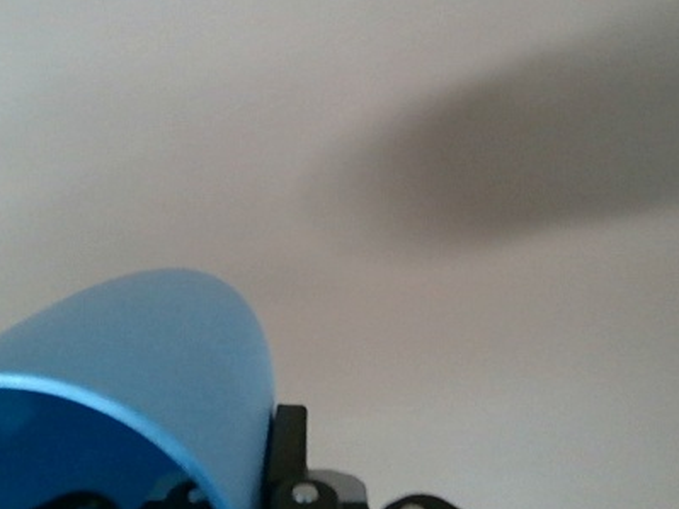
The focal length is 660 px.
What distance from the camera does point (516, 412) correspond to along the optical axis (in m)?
0.365

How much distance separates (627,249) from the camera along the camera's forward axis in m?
0.298

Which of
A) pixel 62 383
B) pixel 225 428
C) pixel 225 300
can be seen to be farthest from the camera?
pixel 225 300

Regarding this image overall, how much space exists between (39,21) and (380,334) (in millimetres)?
235

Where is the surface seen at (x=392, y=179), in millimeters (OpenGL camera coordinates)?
(24, 35, -308)

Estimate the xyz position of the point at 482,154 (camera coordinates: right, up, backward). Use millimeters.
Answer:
(63, 45, -290)

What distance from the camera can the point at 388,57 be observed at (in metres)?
0.276

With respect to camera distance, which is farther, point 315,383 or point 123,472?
point 315,383

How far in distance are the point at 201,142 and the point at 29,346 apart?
221 millimetres

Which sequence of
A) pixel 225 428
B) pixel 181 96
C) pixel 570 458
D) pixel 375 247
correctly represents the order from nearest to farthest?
pixel 225 428, pixel 181 96, pixel 375 247, pixel 570 458

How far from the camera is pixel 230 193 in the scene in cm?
33.3

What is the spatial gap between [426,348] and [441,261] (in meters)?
0.056

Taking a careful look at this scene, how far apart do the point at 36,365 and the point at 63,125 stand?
0.265 meters

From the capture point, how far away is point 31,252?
0.392 metres

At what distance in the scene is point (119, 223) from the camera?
0.362 metres

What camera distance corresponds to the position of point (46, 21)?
0.305 m

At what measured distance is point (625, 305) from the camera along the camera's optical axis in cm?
31.4

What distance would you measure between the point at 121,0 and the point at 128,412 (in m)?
0.246

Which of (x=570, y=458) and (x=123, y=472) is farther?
(x=570, y=458)

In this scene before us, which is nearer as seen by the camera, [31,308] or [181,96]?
[181,96]

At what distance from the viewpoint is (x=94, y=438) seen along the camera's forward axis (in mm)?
179

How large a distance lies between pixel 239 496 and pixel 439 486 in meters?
0.317

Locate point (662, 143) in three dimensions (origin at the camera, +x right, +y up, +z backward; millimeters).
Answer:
(132, 45, -269)
